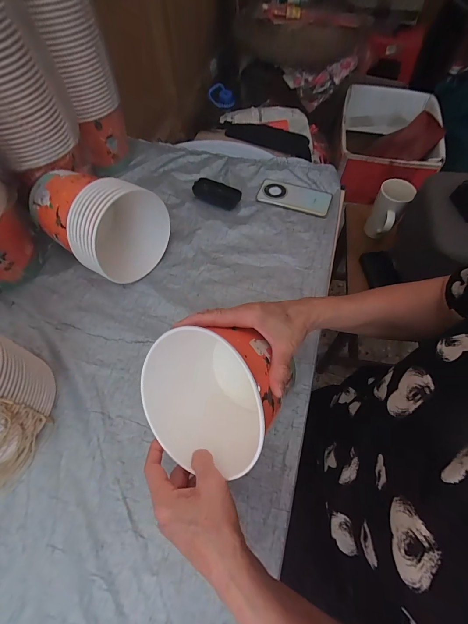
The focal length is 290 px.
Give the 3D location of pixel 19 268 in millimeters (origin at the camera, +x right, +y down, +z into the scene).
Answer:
(-377, -76, 512)

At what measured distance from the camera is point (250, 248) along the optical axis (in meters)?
0.59

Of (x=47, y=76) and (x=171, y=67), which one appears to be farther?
(x=171, y=67)

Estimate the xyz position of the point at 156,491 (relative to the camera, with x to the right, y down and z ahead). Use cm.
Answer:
(-8.1, 18.6, 30.3)

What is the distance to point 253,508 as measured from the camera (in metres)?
0.38

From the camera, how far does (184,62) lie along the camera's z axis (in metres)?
1.17

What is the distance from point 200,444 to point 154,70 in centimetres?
109.9

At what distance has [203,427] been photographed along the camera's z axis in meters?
0.39

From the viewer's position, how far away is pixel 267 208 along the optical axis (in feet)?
2.13

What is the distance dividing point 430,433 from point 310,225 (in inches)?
19.13

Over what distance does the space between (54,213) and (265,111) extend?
93.6 centimetres

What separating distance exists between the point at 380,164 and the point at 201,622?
133.6 centimetres

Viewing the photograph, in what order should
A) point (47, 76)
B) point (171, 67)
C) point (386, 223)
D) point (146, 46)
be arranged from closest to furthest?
point (47, 76) < point (386, 223) < point (146, 46) < point (171, 67)

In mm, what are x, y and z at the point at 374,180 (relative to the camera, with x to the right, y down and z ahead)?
(562, -527, 1169)

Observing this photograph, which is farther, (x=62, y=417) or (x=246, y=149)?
(x=246, y=149)

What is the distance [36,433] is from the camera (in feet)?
1.35

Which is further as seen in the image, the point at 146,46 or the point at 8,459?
the point at 146,46

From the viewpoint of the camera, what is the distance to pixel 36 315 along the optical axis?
1.661 ft

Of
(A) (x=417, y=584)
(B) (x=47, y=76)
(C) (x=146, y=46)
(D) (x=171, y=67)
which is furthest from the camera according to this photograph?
(D) (x=171, y=67)

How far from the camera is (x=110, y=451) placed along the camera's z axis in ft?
1.34

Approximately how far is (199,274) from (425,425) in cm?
42.3

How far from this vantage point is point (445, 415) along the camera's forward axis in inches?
9.10

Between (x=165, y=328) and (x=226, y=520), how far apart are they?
0.31m
